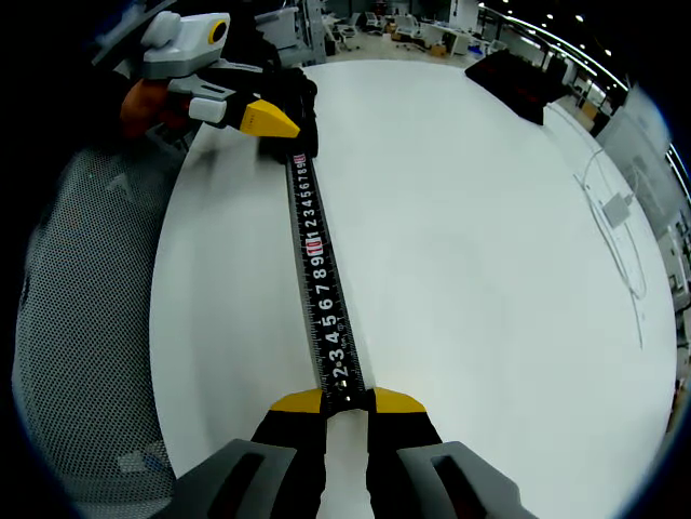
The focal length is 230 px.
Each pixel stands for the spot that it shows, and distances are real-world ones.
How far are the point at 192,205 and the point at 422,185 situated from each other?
222mm

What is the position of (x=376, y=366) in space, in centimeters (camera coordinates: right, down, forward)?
(1.8, 5.4, 13.0)

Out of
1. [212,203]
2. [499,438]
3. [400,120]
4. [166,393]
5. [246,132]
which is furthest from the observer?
[400,120]

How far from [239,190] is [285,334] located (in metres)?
0.141

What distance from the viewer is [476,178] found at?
0.178m

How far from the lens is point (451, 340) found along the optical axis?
131 millimetres

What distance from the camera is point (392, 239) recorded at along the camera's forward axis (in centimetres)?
15.9

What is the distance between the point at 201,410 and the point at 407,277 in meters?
0.178

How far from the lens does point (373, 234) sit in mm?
161

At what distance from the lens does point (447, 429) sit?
11.1 cm

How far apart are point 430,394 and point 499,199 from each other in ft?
0.576

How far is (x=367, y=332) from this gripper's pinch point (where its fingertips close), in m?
0.031

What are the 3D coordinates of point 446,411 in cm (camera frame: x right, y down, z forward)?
(6.2, 8.5, 11.5)

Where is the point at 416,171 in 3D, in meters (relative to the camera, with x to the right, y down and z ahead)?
(0.062, -0.093, 0.182)

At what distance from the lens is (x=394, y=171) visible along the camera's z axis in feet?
0.599

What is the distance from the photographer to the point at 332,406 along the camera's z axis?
9.9 centimetres

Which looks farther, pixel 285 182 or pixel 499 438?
pixel 285 182

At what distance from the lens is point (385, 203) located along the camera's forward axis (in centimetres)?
17.0

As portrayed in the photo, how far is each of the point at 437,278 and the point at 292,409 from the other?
119mm

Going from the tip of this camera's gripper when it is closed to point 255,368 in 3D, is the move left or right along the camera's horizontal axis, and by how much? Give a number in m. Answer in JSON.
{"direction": "left", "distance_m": 0.064}

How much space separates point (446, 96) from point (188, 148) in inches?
15.46

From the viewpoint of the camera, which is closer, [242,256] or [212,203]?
[242,256]

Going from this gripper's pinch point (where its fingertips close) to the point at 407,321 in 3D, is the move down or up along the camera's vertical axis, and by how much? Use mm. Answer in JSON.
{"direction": "up", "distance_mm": 33}

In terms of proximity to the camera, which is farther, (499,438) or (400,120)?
(400,120)

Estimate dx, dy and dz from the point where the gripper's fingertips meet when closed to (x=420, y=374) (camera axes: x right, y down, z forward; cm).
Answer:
(4.1, -0.2, 0.0)

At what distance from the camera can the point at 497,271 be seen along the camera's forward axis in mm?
145

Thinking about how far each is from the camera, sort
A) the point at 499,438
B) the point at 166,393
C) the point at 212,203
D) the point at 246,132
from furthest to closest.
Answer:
1. the point at 212,203
2. the point at 246,132
3. the point at 166,393
4. the point at 499,438
